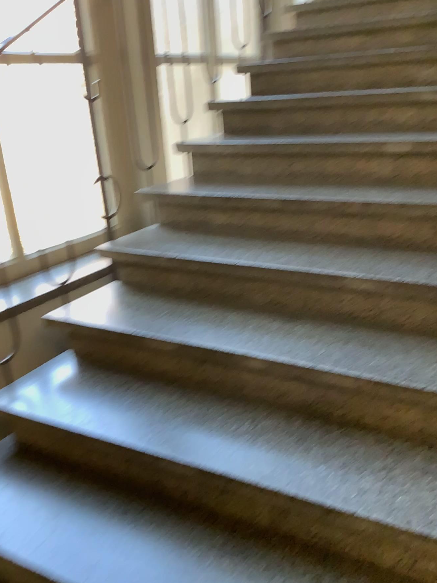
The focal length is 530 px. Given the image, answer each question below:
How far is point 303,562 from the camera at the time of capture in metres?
1.24

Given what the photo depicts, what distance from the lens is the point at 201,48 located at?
3598mm

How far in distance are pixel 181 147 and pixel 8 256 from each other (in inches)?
35.8

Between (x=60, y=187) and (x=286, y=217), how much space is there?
3.42ft

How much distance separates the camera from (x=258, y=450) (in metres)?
1.35

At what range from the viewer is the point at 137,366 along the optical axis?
1.76 m

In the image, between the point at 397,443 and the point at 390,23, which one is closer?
the point at 397,443

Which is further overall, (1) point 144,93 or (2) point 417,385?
(1) point 144,93

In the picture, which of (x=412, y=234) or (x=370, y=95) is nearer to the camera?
(x=412, y=234)

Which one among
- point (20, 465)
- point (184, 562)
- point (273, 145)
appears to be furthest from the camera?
point (273, 145)

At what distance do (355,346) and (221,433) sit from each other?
459mm

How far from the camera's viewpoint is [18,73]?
2.20 metres

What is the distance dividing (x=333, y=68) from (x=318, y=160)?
2.92ft

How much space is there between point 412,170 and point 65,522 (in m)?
1.68

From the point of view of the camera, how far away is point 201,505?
1.36 meters

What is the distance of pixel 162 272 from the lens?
194 centimetres

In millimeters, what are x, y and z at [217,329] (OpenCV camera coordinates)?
(-5, 121, 1707)

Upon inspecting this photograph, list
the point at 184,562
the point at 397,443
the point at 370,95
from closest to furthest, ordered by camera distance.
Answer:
1. the point at 184,562
2. the point at 397,443
3. the point at 370,95

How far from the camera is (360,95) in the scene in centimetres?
240

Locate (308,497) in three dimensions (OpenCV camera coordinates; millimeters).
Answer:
(210, 480, 1226)

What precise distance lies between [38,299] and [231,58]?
6.53 ft

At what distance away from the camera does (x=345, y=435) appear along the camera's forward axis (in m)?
1.41

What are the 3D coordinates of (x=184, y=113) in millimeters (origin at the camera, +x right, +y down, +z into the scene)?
(-203, -1070, 3174)
